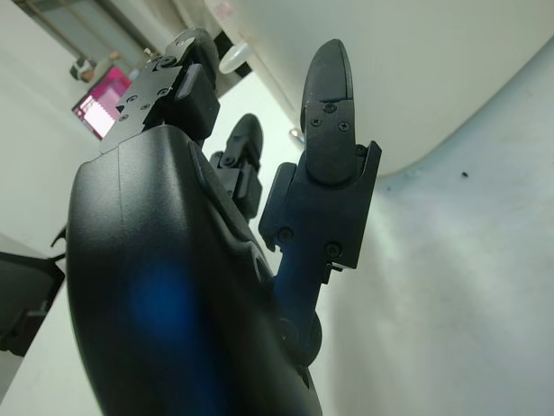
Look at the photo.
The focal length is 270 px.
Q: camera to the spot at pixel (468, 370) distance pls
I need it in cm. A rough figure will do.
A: About 10 cm
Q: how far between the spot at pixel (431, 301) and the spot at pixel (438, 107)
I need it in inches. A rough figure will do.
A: About 4 in
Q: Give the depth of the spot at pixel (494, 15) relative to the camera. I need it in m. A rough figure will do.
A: About 0.14 m
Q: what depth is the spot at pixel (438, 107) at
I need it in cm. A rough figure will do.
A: About 15 cm
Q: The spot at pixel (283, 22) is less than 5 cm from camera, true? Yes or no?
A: No
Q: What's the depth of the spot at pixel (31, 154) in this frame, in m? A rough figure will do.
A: About 1.53 m
